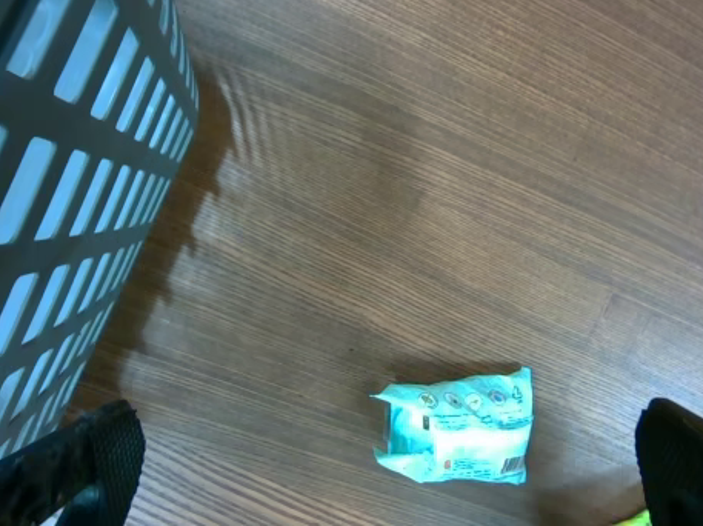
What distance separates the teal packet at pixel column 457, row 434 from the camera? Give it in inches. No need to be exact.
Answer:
That's 12 in.
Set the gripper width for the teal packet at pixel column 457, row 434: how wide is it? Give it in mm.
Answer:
60 mm wide.
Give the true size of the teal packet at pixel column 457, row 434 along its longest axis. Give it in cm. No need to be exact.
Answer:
close to 10 cm
